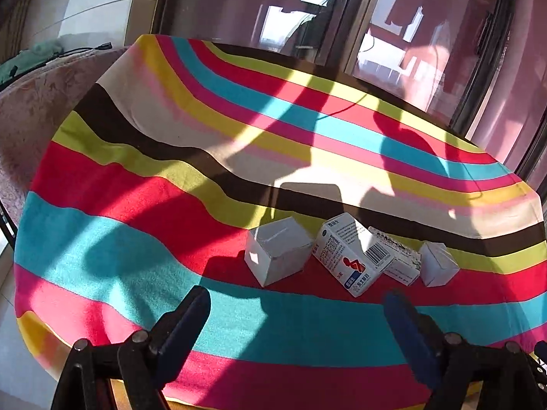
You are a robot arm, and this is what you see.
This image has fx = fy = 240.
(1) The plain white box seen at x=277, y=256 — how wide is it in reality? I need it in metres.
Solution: Roughly 0.060 metres.
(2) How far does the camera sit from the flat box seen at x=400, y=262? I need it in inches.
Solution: Roughly 9.0 inches.
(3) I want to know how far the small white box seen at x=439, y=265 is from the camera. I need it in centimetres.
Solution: Roughly 22.8 centimetres.
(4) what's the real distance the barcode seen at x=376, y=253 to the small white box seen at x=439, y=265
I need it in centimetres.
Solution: Roughly 9.3 centimetres.
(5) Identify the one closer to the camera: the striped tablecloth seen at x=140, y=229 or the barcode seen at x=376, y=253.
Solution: The striped tablecloth.
